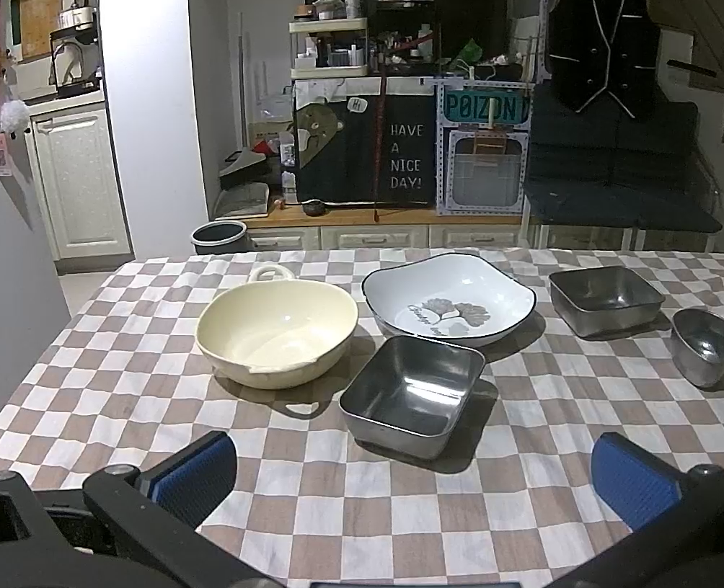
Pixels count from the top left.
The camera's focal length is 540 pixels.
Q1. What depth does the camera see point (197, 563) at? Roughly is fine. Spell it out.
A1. Seven centimetres

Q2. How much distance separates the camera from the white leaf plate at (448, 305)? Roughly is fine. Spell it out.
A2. Sixty-eight centimetres

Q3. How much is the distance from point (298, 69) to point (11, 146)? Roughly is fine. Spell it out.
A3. One hundred thirty-six centimetres

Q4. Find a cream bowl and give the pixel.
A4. (276, 332)

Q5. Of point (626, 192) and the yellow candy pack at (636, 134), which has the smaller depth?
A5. No yellow candy pack in this image

